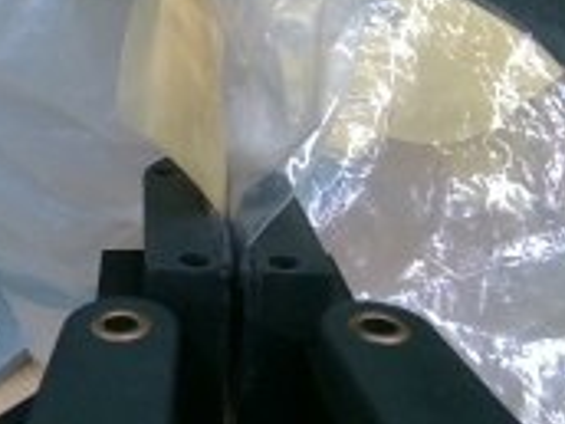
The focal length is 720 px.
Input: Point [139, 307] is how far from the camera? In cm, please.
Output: ~7.6 centimeters
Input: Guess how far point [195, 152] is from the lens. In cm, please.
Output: ~10.9 centimeters
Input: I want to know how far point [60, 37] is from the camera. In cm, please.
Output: ~16.2 centimeters
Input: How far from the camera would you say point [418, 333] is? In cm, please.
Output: ~7.7 centimeters
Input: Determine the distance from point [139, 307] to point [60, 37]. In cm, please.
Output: ~10.7 centimeters
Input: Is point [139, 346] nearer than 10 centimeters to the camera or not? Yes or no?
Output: Yes
